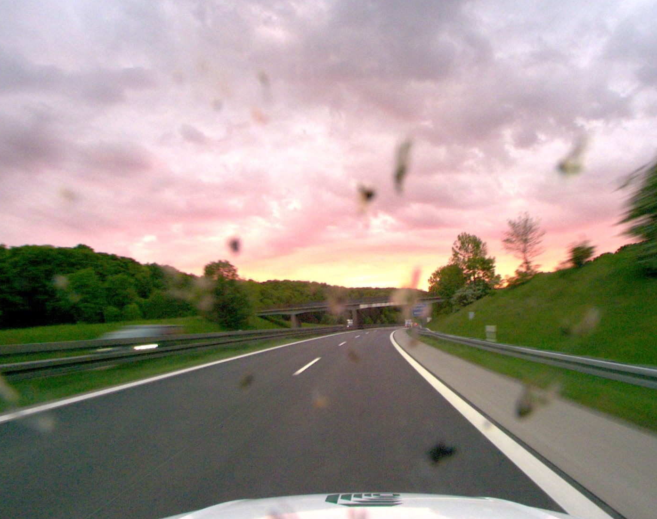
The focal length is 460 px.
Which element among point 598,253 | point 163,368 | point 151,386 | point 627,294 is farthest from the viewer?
point 598,253

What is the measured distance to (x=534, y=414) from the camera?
22.8 ft

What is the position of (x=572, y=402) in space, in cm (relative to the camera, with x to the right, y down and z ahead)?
(441, 254, 771)

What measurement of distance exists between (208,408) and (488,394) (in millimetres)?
5524

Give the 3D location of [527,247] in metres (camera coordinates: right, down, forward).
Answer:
(21.69, -1.23, 48.97)

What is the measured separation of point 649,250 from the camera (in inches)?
736

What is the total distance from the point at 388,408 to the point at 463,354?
12010 mm

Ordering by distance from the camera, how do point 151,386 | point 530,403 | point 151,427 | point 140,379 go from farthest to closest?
point 140,379, point 151,386, point 530,403, point 151,427

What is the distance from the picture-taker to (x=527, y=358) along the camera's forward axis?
11.5 metres

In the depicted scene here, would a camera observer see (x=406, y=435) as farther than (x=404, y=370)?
No

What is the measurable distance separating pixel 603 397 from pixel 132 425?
7.70 metres

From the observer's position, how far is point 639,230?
63.8 ft

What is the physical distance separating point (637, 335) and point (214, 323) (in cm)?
6777

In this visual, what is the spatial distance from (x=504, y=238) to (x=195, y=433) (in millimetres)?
50162

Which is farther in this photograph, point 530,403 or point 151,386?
point 151,386

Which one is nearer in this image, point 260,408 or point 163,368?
point 260,408

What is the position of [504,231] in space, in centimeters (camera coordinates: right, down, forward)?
(1931, -288, 4939)

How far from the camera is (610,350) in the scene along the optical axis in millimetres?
13022

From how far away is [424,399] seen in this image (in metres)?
8.52

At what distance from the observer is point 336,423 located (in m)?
6.67

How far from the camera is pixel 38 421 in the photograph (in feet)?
24.1

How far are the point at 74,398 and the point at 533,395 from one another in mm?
9401

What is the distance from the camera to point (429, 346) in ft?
85.5
